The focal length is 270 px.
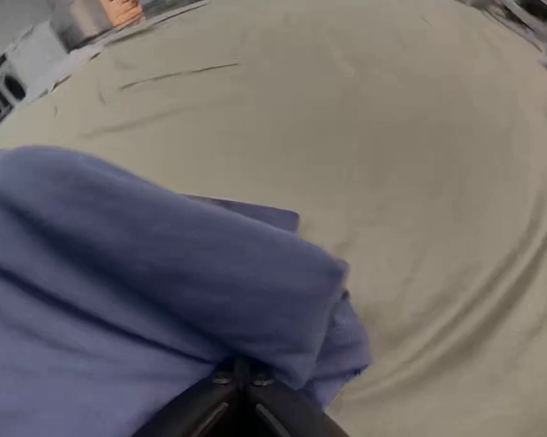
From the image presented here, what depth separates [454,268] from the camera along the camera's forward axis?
0.104m

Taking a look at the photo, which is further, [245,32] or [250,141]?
[245,32]

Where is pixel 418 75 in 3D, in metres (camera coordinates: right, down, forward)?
(0.127, -0.125, 0.194)

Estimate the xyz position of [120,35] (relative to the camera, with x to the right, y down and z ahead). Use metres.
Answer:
(-0.425, -0.552, 0.592)

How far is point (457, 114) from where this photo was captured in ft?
0.523

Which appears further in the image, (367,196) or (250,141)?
(250,141)

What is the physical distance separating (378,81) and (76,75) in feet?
2.025

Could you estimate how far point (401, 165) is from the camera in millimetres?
139

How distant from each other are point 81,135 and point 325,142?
253 millimetres

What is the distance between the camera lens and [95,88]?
1.059ft

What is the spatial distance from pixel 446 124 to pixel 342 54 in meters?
0.128

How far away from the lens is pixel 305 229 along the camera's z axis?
0.413ft

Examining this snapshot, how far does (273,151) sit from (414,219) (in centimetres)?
8.8

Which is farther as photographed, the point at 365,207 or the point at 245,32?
the point at 245,32

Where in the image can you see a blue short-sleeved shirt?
(134,282)

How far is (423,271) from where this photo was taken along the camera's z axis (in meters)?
0.109

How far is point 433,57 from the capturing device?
8.47 inches

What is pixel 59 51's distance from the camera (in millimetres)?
1726
